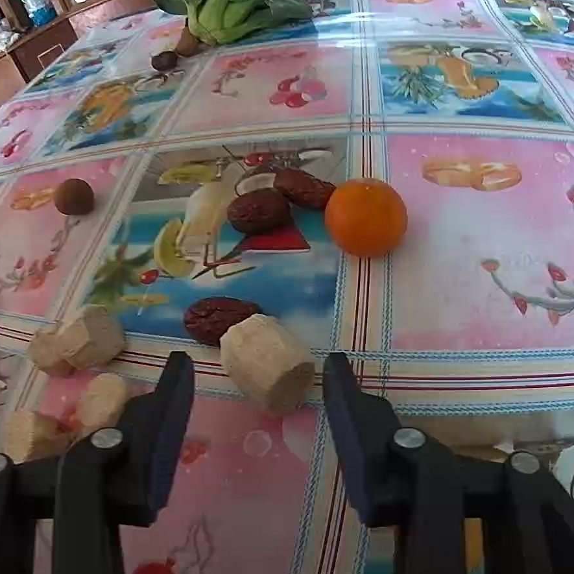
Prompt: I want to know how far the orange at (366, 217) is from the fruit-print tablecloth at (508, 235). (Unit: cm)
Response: 6.9 cm

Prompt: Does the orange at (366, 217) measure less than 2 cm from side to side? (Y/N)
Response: N

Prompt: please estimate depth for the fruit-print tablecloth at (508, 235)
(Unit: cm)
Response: 15.0 cm

